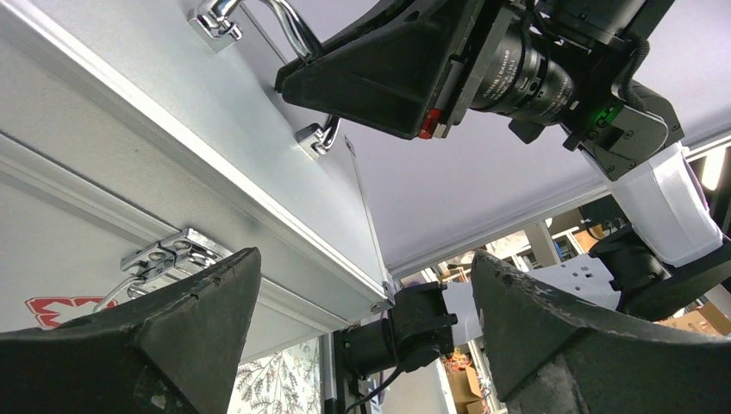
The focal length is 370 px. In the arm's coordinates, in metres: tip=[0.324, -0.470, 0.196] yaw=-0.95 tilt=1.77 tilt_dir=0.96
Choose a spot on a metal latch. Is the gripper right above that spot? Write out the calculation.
Metal latch: pixel (181, 254)
Where the gripper would land: (313, 280)
Offset right in the image ≈ -0.037 m
Offset up in the image ≈ 0.001 m
Image right, in the arm's axes = (cos(yaw), sin(yaw)) = (cos(-0.95), sin(-0.95)) = (0.582, -0.813)
Image up, in the arm's axes = (-sin(yaw), cos(yaw)) = (0.813, 0.582)
Move = offset right × image right + offset up × image up = -0.037 × (0.582, -0.813) + 0.001 × (0.813, 0.582) = (-0.021, 0.031) m
New position = tip + move = (0.324, -0.470) + (-0.021, 0.031) = (0.303, -0.439) m
Length of the move = √((-0.021)² + 0.031²) = 0.037 m
Lined up (within 0.02 m)? 0.037 ≥ 0.02, so no
